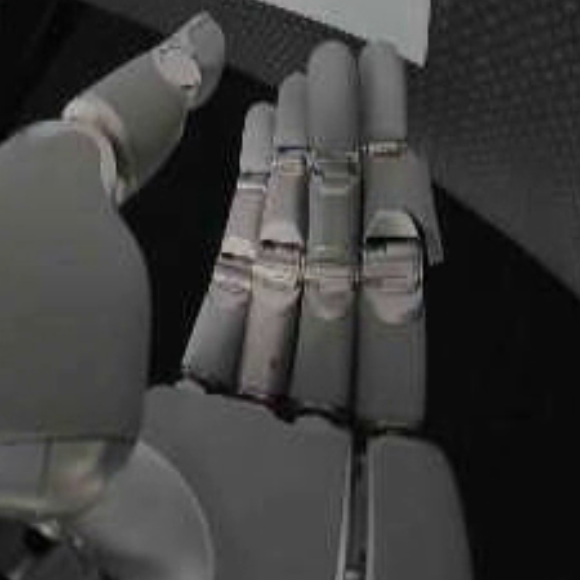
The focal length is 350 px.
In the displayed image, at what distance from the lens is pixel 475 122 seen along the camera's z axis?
224 millimetres

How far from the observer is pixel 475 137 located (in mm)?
236

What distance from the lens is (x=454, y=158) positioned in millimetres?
269

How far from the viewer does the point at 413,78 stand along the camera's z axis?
230 millimetres

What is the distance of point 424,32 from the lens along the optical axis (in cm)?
18.2

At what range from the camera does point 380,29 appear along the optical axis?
0.200 metres

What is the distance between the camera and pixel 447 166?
28.4 centimetres
